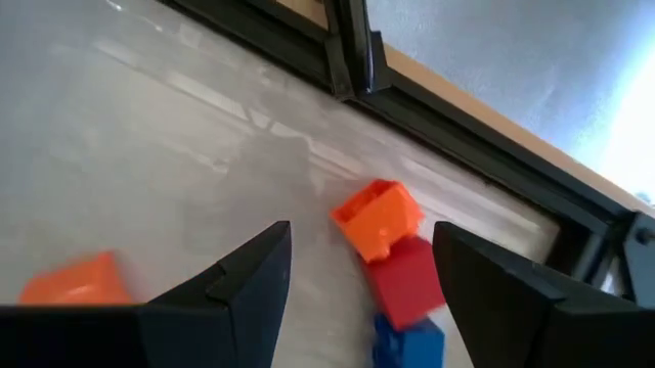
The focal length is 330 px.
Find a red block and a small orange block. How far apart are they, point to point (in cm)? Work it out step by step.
Red block: at (403, 279), depth ≈ 14.3 cm
Small orange block: at (379, 216), depth ≈ 13.7 cm
Difference across the image ≈ 3.0 cm
Depth difference = 14.3 − 13.7 = 0.6 cm
Straight-line distance = √(difference across the image² + depth difference²) = √(3.0² + 0.6²) = 3.1 cm
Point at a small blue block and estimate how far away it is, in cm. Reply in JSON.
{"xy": [407, 349], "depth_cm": 14.3}
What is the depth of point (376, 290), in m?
0.154
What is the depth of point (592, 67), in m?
0.184
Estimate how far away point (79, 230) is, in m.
0.150
